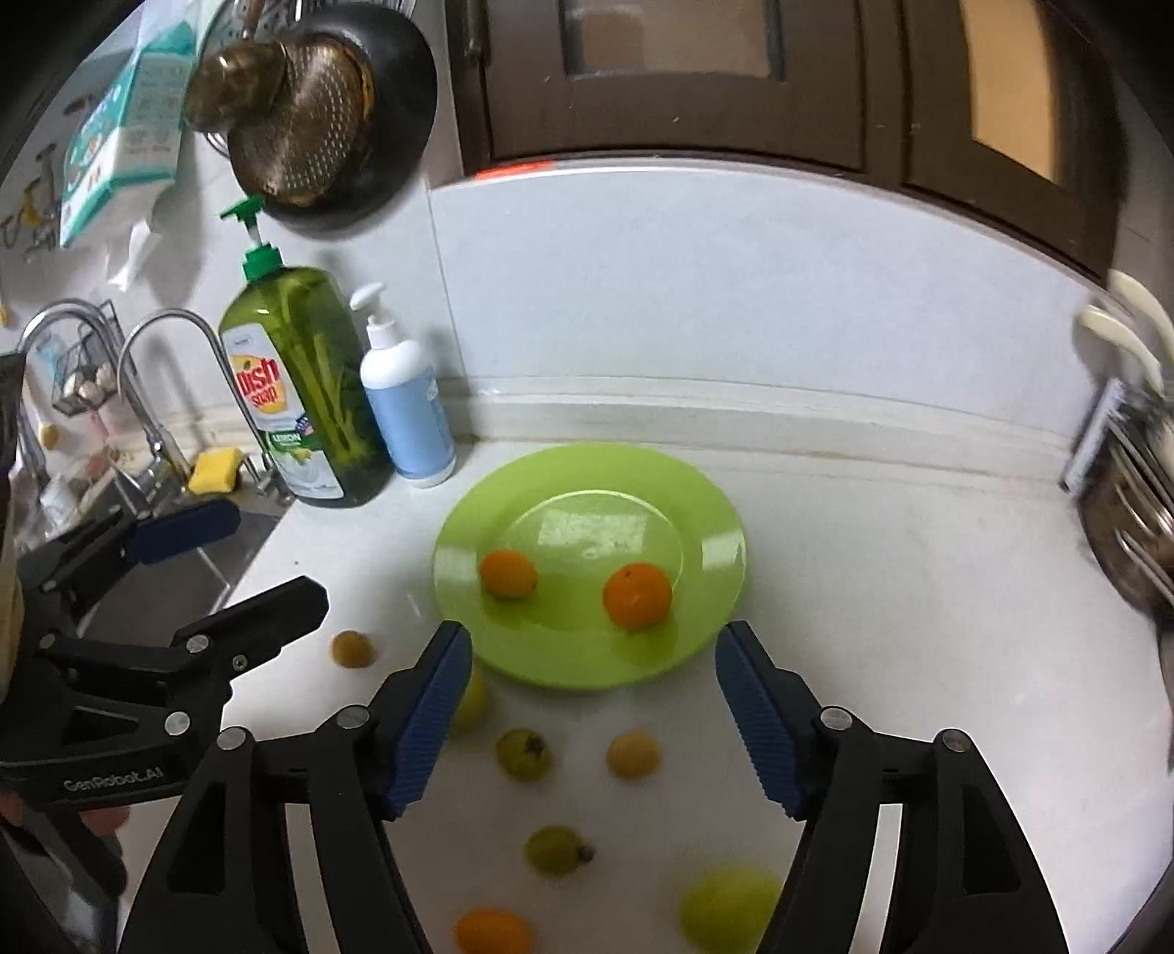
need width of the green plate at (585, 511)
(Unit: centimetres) 21.6 cm.
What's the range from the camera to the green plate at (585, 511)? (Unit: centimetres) 35.6 cm.
